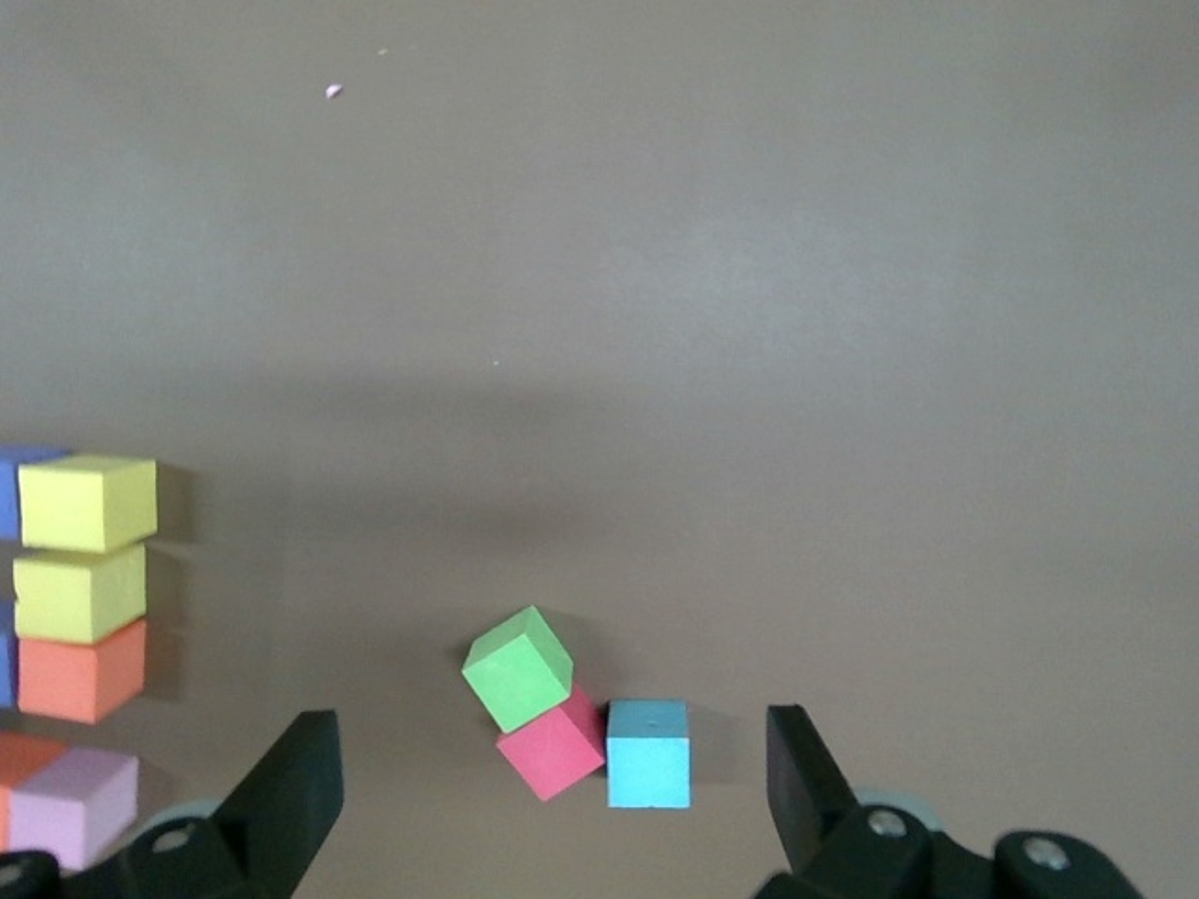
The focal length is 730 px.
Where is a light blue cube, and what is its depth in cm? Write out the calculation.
Pixel: (647, 729)
Endpoints: (649, 699), (649, 806)
Size in the image = 806 − 699 = 107 px
True size ≈ 7.9 cm
Distance from the camera = focal length × true size ÷ size in the image = 730 × 7.9 ÷ 107 = 53.9 cm
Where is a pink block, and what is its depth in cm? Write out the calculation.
Pixel: (555, 750)
Endpoints: (520, 773), (600, 716)
Size in the image = √((600 − 520)² + (773 − 716)²) = 98 px
True size ≈ 7.5 cm
Distance from the camera = focal length × true size ÷ size in the image = 730 × 7.5 ÷ 98 = 55.9 cm
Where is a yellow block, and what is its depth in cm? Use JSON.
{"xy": [88, 504], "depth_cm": 52.7}
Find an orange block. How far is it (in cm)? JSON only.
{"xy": [72, 682], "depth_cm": 55.5}
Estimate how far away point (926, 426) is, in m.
0.55
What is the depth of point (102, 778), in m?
0.59
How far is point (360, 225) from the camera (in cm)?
54.7
